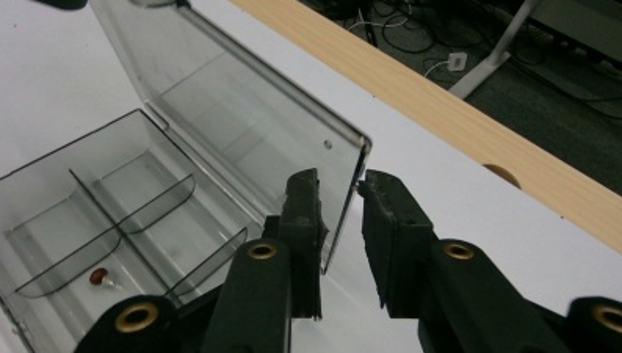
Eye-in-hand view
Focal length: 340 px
| pixel <13, 29> depth value | 345 millimetres |
| pixel <307, 52> camera range | 381 millimetres |
| closer one (pixel <351, 14>, pixel <462, 121>) | pixel <462, 121> |
| pixel <522, 232> distance from lens | 278 millimetres |
